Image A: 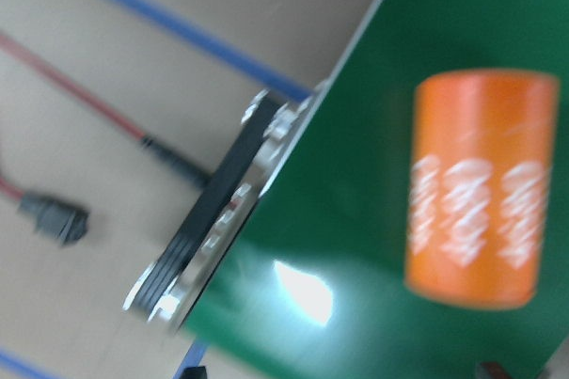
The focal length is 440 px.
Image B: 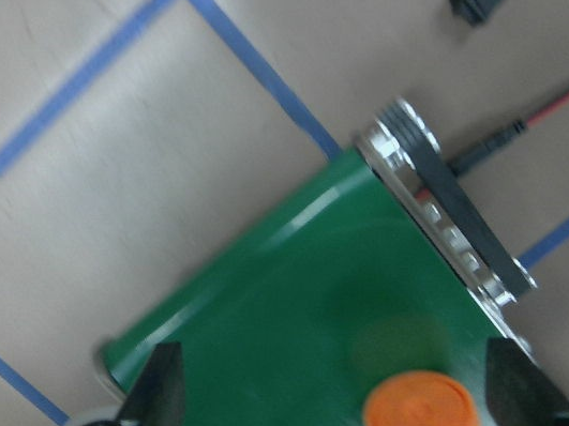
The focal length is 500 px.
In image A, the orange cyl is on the right.
